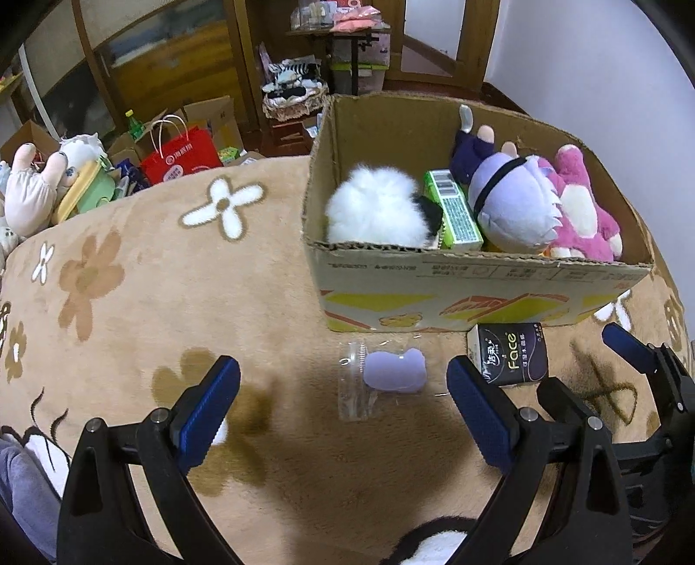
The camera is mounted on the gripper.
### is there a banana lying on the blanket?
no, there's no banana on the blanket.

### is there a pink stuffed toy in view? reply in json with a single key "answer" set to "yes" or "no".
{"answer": "yes"}

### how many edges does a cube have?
twelve edges

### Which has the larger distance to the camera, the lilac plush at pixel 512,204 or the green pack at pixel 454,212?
The green pack.

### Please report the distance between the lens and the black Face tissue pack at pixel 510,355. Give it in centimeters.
~15.8 cm.

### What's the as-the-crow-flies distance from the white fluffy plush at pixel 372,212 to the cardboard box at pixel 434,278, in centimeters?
~4.2 cm.

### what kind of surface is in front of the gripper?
a tan fuzzy blanket with flower patterns

